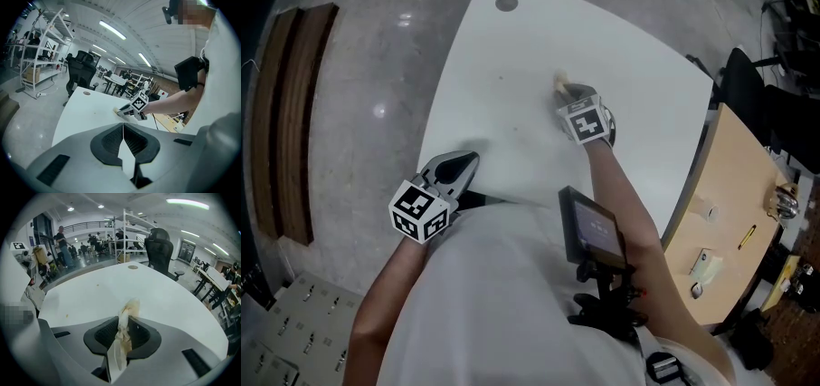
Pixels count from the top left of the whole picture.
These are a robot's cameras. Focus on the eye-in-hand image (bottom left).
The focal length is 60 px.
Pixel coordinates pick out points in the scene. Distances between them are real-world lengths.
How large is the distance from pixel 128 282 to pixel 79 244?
14.994ft

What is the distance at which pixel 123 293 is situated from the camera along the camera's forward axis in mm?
170

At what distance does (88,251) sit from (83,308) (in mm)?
4247

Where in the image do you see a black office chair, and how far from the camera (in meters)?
(160, 249), 0.503 meters

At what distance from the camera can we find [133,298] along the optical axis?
0.512 ft

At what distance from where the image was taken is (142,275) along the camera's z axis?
9.60 inches

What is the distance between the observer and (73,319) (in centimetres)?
10.6

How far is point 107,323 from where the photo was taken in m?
0.078

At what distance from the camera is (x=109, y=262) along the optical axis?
89.85 inches

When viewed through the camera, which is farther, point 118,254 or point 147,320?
point 118,254

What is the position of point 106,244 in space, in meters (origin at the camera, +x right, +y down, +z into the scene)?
(-1.006, -2.723, 2.894)

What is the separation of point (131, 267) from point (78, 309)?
30.1cm

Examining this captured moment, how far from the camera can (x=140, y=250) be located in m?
2.075

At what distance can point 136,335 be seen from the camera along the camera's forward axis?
0.074 m

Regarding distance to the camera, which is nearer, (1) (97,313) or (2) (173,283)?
(1) (97,313)

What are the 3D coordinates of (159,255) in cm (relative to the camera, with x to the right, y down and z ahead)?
(43.6, -39.9, 56.0)

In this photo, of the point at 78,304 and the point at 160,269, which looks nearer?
the point at 78,304

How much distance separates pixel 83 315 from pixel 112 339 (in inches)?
3.62
